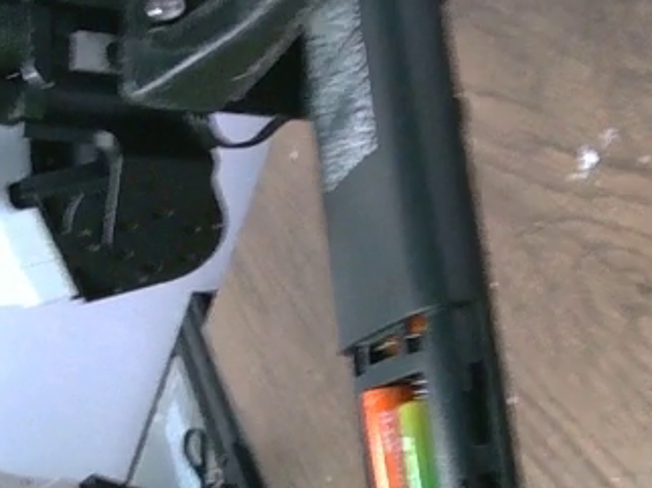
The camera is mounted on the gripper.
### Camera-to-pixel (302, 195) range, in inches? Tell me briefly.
Roughly 24.2 inches.

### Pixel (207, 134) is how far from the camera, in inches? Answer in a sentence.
Its depth is about 12.0 inches.

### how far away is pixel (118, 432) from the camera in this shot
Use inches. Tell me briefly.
About 34.3 inches.

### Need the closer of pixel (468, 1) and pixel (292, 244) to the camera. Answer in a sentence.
That would be pixel (468, 1).

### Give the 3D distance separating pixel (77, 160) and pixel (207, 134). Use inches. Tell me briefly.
Around 1.9 inches.

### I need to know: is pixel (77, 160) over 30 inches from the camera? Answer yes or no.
no

